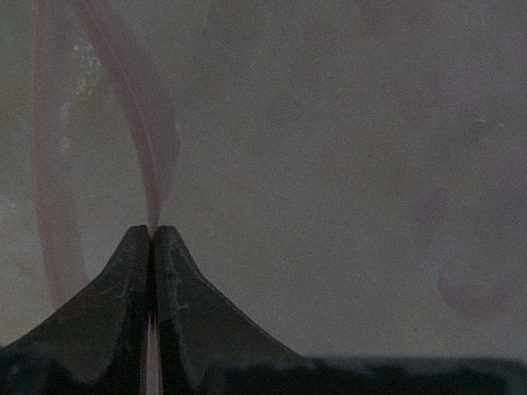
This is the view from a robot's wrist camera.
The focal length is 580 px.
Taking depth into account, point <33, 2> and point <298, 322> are 242 millimeters apart.
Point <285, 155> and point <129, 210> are 91 millimeters apart.
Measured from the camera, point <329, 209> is 309 millimeters away.
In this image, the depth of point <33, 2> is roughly 327 millimeters.
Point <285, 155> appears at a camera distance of 312 millimeters.
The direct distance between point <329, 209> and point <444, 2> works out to 122 millimeters.
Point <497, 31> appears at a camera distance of 305 millimeters.
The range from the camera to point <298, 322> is 309 millimeters.
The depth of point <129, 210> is 317 millimeters.
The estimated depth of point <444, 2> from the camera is 307 millimeters.
